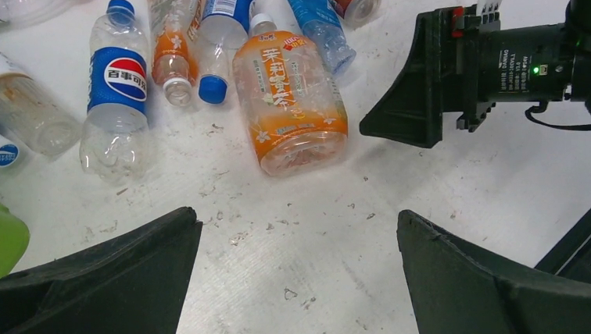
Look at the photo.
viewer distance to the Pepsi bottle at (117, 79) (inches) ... 14.3
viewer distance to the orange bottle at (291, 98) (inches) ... 13.7
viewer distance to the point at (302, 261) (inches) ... 14.0
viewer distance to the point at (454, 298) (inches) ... 3.4
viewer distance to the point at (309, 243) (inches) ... 14.3
